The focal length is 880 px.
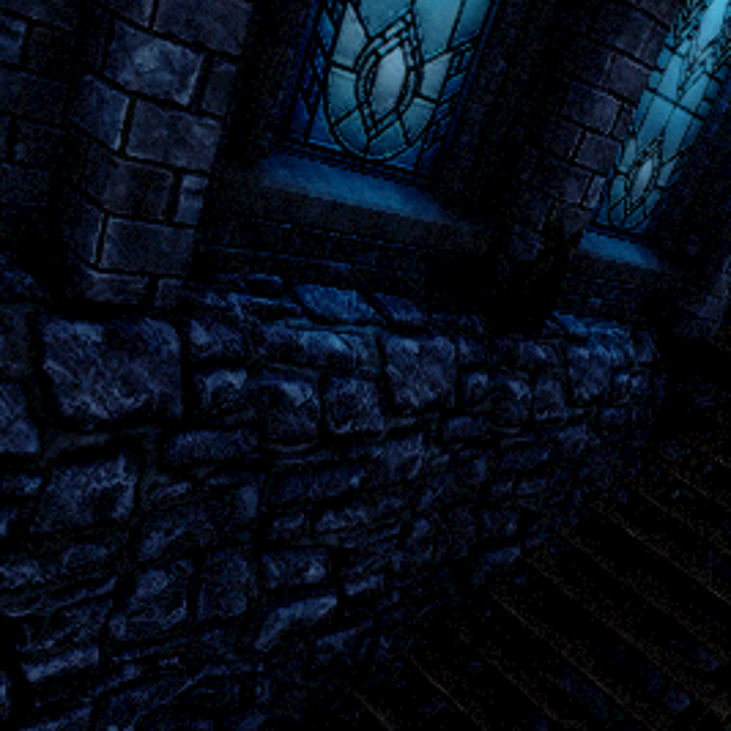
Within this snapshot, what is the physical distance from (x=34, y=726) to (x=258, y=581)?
1344 mm

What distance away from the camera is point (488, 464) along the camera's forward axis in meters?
6.45

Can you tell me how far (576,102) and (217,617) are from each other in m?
3.92

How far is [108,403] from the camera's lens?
4168 millimetres

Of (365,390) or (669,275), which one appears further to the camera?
(669,275)

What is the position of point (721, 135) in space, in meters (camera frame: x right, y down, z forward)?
(3.16, -2.00, 7.60)

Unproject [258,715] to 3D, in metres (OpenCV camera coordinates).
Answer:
(-0.66, 2.25, 5.53)

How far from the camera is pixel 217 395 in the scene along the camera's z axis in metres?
4.63

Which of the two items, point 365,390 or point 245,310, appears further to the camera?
point 365,390

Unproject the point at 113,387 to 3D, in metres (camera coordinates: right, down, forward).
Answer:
(-1.08, 0.13, 4.16)

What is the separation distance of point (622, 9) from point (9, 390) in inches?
164

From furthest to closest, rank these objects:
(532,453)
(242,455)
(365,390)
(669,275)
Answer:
(669,275) → (532,453) → (365,390) → (242,455)

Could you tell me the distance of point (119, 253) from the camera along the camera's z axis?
4.08m

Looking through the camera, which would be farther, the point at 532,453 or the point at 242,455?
the point at 532,453

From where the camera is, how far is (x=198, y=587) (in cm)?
504

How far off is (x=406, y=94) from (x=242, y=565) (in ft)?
9.42

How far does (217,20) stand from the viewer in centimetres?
389

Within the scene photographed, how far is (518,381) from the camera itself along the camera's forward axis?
6.39 meters

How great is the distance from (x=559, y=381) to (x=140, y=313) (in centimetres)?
345

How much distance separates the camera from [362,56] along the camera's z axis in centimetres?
503

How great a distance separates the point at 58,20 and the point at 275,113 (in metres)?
1.10

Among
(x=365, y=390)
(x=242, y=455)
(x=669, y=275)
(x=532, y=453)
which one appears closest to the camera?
(x=242, y=455)

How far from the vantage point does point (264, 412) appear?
487 centimetres
